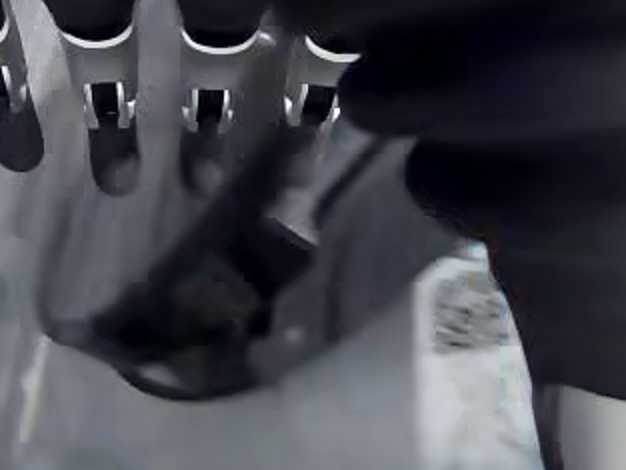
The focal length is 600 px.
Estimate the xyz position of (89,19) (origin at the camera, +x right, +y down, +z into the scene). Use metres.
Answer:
(-0.045, -0.043, 0.117)

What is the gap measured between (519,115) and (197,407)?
0.267 m

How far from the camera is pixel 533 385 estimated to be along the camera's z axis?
0.103m

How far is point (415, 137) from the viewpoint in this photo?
3.16 inches

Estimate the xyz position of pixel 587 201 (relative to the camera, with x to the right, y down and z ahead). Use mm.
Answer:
(30, -4, 72)

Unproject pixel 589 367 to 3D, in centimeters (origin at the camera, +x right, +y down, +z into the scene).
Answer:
(3.8, 1.9, 9.1)

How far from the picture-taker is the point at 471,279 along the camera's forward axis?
193 millimetres

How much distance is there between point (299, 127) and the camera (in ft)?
0.549

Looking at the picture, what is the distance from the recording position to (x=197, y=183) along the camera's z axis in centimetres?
19.2

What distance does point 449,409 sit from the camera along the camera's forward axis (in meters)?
0.193

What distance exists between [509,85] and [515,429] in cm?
14.3

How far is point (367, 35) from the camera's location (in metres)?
0.069

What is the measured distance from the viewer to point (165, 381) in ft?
1.067

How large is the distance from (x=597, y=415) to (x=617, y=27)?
64 mm

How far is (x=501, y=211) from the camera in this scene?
78 millimetres

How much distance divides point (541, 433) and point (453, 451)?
86mm
